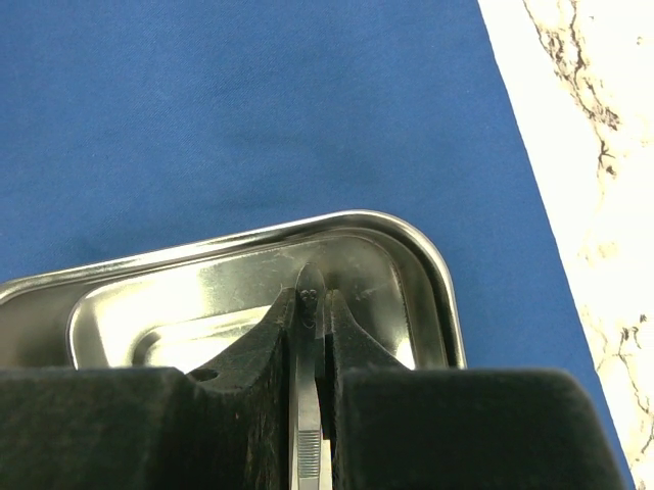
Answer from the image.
Prompt: Give me the depth of pixel (223, 463). A rough figure will do. Reply in plain English.
Response: Pixel (223, 463) sits 0.04 m from the camera.

Prompt: Camera-wise, pixel (555, 46) or pixel (149, 375), which is closer? Reply in plain English.
Response: Of pixel (555, 46) and pixel (149, 375), the shallower in depth is pixel (149, 375).

Prompt: From the camera, how far is pixel (590, 110)? A rough figure will do. Reply in plain English.
Response: The depth at pixel (590, 110) is 0.17 m.

Prompt: Give me the direct distance from pixel (149, 375) to pixel (375, 366). A rough figure will do. Reply in plain English.
Response: The vector from pixel (149, 375) to pixel (375, 366) has a length of 0.05 m.

